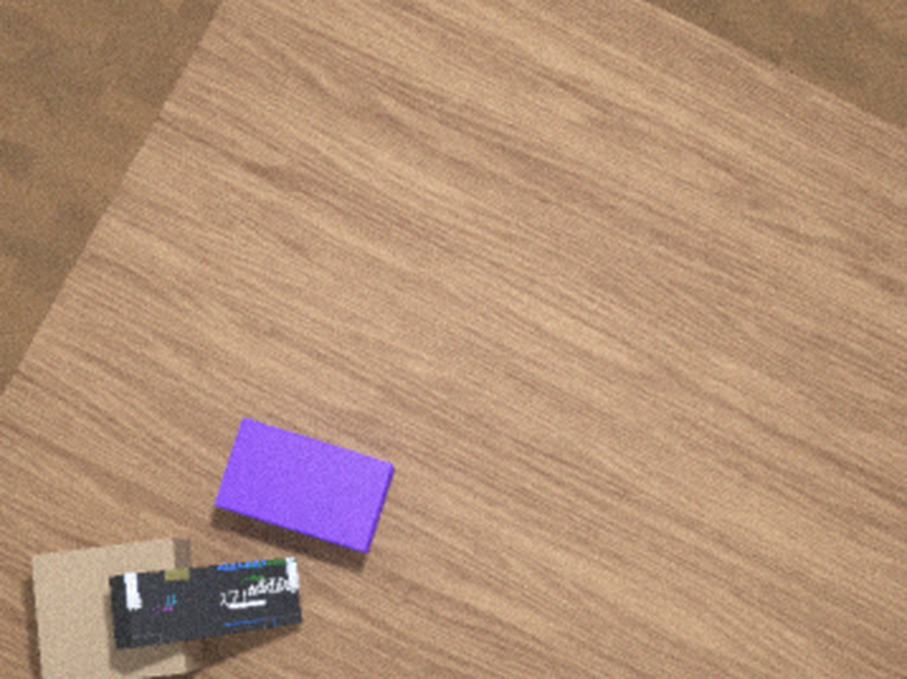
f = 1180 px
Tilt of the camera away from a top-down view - 11 deg
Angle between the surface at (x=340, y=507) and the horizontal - 0 deg
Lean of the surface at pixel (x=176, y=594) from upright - 47 deg
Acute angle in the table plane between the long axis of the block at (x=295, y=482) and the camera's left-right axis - 17 deg
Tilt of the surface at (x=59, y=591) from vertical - 90 deg
